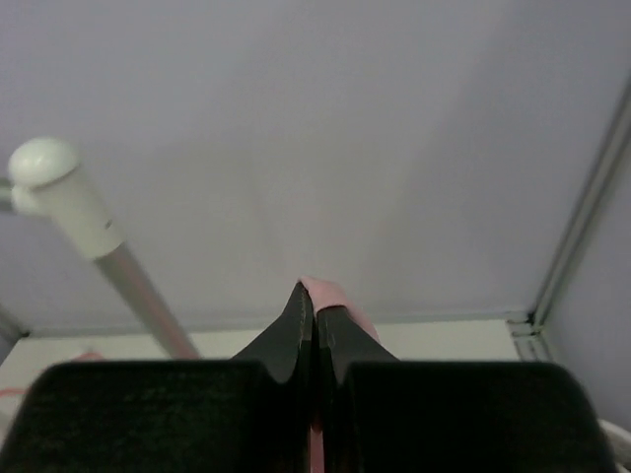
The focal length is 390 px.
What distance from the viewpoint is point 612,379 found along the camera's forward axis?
0.59m

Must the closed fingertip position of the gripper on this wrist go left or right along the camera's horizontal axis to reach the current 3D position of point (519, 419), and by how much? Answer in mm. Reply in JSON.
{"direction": "right", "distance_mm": 18}

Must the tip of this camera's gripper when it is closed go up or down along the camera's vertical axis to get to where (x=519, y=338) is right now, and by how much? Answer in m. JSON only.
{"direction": "down", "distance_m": 0.182}

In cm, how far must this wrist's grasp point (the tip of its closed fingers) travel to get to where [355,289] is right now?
63.4

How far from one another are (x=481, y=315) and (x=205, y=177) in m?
0.62

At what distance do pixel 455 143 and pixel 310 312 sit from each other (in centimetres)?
51.0

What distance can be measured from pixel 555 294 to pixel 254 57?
0.68 metres

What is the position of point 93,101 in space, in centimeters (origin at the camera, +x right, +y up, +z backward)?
(-30.9, 19.1, -52.1)

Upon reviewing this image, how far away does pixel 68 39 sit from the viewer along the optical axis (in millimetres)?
470

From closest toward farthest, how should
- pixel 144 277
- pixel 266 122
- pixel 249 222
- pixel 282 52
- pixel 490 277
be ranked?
pixel 144 277 < pixel 282 52 < pixel 266 122 < pixel 249 222 < pixel 490 277

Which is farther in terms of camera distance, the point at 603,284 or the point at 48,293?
the point at 48,293

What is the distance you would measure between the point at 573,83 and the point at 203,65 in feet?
1.55

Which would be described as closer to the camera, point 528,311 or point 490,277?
point 490,277

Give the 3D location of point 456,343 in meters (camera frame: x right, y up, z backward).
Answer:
(0.277, -0.207, -0.776)

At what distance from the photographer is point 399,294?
78.3cm

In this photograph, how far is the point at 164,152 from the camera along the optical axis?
0.57m

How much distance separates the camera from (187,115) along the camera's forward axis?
0.53 meters

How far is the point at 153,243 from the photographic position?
70.3cm

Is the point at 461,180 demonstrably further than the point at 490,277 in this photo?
No

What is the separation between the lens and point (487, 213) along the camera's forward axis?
63.7 centimetres

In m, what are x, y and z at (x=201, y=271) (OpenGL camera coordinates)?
(-0.229, -0.060, -0.751)

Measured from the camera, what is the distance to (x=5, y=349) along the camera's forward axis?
90.0 centimetres

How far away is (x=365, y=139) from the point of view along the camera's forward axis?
1.814 feet

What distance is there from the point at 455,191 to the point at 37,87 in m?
0.61

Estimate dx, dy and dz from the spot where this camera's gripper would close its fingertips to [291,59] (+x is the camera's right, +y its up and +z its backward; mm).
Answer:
(-33, 246, -332)

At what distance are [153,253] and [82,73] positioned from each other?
331mm

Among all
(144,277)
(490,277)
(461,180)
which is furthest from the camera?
(490,277)
